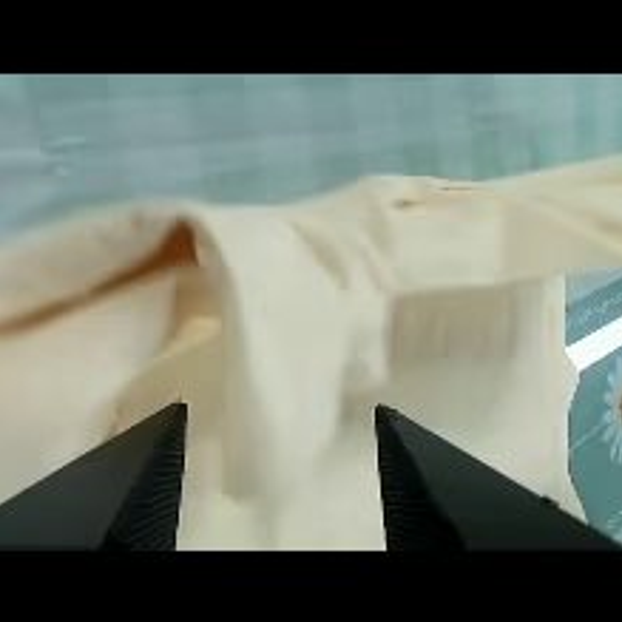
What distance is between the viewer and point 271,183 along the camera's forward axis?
0.373 meters

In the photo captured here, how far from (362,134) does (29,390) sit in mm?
245

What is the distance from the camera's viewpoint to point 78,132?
303 mm

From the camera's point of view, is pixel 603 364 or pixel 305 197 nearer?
pixel 305 197

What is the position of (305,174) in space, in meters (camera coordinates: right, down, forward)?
(-0.003, -0.077, 0.389)

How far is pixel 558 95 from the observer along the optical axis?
1.848ft

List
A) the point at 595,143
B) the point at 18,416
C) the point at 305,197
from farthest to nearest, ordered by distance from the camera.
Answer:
1. the point at 595,143
2. the point at 305,197
3. the point at 18,416

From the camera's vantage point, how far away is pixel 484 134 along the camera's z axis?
500 mm

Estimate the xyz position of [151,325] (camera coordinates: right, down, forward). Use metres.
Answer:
(-0.077, 0.007, 0.330)

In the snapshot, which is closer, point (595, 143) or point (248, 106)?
point (248, 106)

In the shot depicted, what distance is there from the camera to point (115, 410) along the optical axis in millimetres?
316

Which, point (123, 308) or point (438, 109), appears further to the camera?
point (438, 109)

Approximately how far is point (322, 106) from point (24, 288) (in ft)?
0.663

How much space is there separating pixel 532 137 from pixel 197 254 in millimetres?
320

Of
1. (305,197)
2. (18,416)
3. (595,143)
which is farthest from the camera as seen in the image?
(595,143)

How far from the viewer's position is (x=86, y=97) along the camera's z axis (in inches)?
12.07

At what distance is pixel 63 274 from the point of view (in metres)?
0.299

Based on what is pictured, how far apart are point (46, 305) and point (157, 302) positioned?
0.055 meters

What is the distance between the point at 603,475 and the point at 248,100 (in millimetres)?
493

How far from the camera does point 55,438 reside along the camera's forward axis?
0.296m

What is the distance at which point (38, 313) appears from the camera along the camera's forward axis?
0.292 meters

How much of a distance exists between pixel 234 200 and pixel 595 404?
0.426 m

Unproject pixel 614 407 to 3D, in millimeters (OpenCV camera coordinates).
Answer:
(287, 92, 653)
